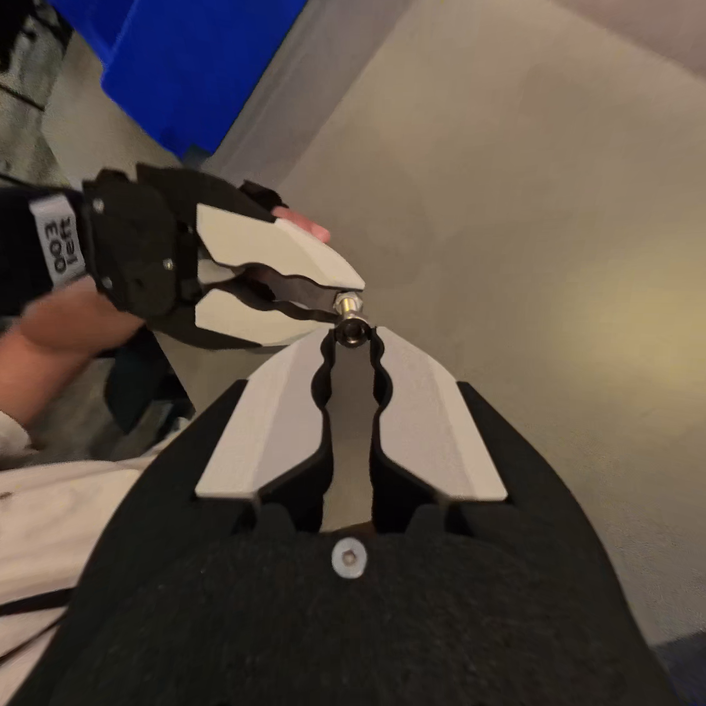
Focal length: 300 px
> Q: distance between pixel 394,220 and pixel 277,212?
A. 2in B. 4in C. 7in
B. 4in
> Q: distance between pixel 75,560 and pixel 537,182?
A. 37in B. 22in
B. 22in
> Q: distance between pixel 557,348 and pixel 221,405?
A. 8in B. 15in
A. 8in
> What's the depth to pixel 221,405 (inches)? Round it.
3in
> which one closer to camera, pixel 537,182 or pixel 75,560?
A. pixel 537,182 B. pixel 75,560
A. pixel 537,182
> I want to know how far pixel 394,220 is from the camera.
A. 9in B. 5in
A. 9in
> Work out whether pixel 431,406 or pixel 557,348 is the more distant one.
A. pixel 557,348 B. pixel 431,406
A. pixel 557,348
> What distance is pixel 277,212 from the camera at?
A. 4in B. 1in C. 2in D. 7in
D. 7in
